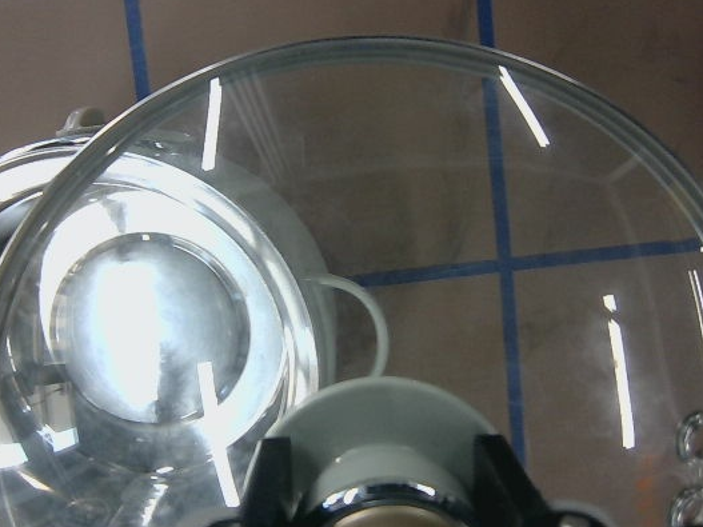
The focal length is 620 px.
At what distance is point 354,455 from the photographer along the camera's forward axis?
0.479 feet

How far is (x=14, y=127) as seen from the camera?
0.431 m

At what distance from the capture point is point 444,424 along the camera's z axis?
0.152 metres

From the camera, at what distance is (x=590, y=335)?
1.426 feet

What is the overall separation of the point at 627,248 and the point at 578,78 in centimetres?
12.5

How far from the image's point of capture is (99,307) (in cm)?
28.3

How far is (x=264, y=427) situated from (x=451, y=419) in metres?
0.164

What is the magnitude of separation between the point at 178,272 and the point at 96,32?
0.236 meters

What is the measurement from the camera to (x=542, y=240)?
1.436 ft

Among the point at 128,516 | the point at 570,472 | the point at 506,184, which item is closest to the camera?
the point at 128,516

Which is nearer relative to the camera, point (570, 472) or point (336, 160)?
point (336, 160)

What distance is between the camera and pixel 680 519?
0.216 meters

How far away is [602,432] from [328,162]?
0.902 ft

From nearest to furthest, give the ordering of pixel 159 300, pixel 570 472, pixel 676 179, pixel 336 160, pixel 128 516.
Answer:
pixel 676 179
pixel 128 516
pixel 159 300
pixel 336 160
pixel 570 472

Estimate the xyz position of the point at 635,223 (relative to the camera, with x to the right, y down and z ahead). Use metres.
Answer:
(0.171, -0.024, 0.374)

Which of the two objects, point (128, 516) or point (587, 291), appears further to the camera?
point (587, 291)

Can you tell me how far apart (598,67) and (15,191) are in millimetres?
373

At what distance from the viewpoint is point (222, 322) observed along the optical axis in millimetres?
289

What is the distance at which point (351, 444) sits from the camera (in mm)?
149

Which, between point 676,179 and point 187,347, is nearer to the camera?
point 676,179

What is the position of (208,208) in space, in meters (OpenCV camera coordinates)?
(-0.062, -0.024, 0.265)

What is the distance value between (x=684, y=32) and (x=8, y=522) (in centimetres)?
46.8

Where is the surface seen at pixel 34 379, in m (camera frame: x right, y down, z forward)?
(-0.101, 0.037, 0.196)
